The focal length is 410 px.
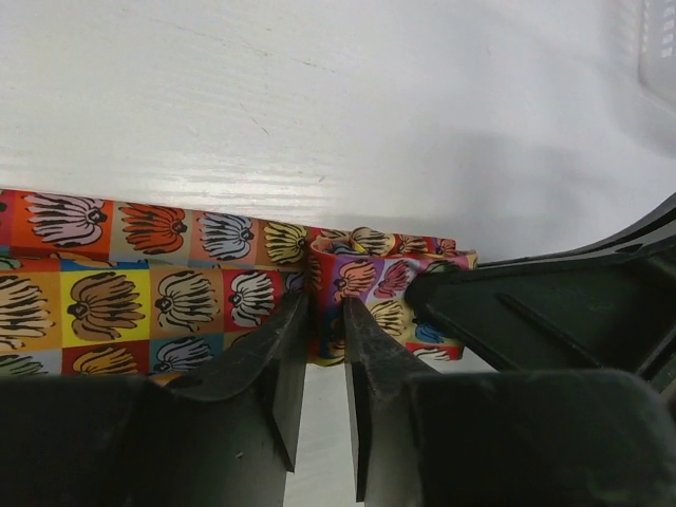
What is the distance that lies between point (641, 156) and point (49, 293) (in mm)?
435

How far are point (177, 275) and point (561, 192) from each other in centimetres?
25.5

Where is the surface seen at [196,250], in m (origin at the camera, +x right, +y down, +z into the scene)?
(-0.046, -0.003, 0.132)

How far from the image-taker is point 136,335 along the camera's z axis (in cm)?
11.7

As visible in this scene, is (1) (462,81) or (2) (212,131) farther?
(1) (462,81)

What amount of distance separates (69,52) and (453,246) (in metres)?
0.161

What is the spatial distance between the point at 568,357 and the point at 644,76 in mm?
321

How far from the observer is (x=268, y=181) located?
15.1cm

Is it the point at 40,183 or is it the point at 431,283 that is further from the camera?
the point at 431,283

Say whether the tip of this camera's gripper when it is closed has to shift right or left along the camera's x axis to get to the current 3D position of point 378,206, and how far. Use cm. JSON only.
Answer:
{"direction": "right", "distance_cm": 2.2}

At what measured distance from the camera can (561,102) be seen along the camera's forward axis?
0.273m

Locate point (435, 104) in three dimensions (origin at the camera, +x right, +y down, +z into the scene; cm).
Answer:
(4.6, -7.6, 20.1)

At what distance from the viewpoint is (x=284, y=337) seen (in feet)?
0.351

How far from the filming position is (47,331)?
10.4cm

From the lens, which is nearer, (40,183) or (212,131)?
(40,183)

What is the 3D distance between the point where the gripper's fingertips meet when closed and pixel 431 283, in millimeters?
47

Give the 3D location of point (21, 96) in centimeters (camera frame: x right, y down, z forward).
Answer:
(-8.4, -4.3, 10.8)

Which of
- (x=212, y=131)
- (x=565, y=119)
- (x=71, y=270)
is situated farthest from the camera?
(x=565, y=119)

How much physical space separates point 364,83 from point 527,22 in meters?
0.141

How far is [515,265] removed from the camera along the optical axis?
16.0 cm

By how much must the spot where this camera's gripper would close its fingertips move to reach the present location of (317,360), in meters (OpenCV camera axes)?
(-0.003, 0.021, 0.002)

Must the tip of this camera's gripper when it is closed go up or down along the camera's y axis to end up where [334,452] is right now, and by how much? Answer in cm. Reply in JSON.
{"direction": "down", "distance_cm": 6.5}

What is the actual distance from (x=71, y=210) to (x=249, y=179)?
5.6cm

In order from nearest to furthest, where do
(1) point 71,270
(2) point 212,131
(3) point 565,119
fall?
(1) point 71,270 < (2) point 212,131 < (3) point 565,119

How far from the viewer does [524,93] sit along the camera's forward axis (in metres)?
0.246

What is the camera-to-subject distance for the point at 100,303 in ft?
0.363

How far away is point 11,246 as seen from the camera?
105mm
